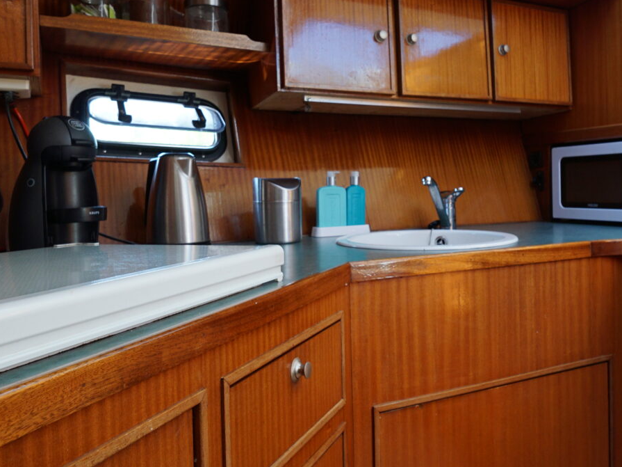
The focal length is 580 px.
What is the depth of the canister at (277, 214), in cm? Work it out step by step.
Endpoints: (277, 178), (277, 244)
Real size ~ 17.7 cm
Apparent size = 244 - 178 = 66 px
Distance = focal length * real size / apparent size = 580 * 17.7 / 66 = 155.5 cm
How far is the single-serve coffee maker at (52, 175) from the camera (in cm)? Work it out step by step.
Endpoints: (57, 116), (57, 245)
Real size ~ 25.6 cm
Apparent size = 245 - 116 = 129 px
Distance = focal length * real size / apparent size = 580 * 25.6 / 129 = 115.1 cm
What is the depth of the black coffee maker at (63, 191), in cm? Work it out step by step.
Endpoints: (57, 115), (57, 245)
Real size ~ 25.6 cm
Apparent size = 245 - 115 = 130 px
Distance = focal length * real size / apparent size = 580 * 25.6 / 130 = 114.2 cm
